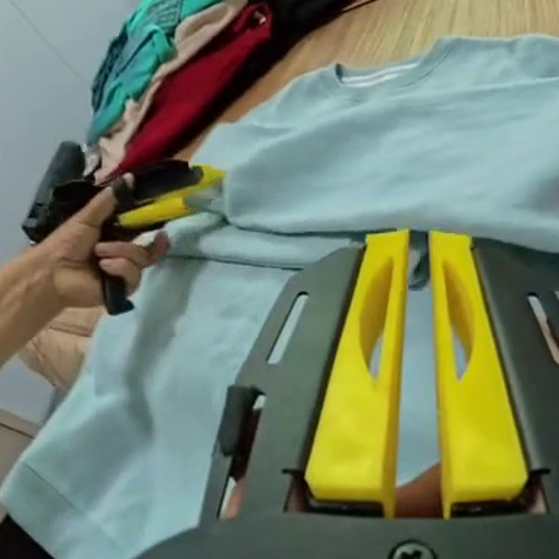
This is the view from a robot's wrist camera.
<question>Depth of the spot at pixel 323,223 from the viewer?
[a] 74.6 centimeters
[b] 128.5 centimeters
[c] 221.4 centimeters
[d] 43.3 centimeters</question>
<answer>[d] 43.3 centimeters</answer>
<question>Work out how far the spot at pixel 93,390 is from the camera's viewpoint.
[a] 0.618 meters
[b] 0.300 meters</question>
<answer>[a] 0.618 meters</answer>
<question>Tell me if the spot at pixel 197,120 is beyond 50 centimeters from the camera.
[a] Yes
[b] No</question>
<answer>[a] Yes</answer>
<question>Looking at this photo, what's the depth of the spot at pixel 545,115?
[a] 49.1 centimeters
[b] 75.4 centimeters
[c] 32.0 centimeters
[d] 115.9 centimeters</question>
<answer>[c] 32.0 centimeters</answer>
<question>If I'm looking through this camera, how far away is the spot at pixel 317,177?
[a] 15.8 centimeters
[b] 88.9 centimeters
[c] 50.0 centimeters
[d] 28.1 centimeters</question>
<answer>[c] 50.0 centimeters</answer>
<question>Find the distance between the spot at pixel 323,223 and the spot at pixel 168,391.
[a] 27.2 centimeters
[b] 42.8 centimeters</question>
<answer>[a] 27.2 centimeters</answer>
